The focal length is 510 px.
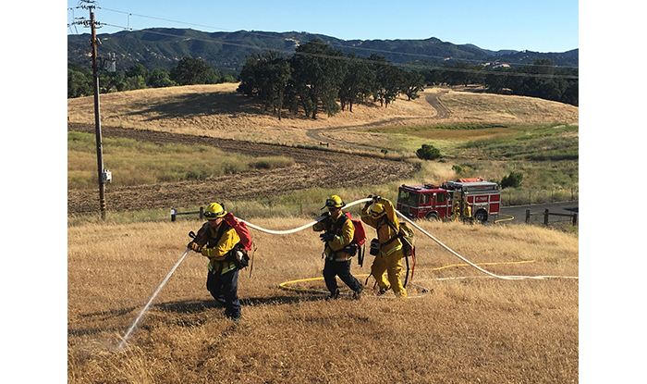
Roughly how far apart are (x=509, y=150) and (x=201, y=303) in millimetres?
63787

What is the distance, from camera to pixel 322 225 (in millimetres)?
9188

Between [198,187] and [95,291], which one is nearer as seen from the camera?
[95,291]

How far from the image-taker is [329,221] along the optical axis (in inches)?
359

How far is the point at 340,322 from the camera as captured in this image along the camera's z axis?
7539 millimetres

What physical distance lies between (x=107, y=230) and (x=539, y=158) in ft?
167

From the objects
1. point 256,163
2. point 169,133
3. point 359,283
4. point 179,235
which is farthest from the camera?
point 169,133

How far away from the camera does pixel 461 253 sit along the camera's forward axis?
1600 centimetres

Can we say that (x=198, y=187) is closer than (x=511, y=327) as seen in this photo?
No

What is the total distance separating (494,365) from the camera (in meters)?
6.14

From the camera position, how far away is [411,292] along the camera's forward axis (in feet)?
32.6

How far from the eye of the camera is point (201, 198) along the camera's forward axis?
3183cm

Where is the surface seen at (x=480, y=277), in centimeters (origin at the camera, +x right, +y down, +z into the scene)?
(378, 205, 1219)

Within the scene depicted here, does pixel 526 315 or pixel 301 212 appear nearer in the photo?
pixel 526 315

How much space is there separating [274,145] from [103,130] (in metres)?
23.3

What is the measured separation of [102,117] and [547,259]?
252ft

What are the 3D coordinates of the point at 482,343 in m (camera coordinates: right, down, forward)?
(2.17, 2.06, 6.88)

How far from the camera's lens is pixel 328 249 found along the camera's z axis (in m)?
8.96

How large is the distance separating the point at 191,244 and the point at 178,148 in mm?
47963

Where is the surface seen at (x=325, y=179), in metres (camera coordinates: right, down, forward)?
(0.19, -0.97, 40.72)

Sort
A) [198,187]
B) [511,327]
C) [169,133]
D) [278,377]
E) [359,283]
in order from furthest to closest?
1. [169,133]
2. [198,187]
3. [359,283]
4. [511,327]
5. [278,377]

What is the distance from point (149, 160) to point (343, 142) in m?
33.3

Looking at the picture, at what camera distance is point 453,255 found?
1552cm
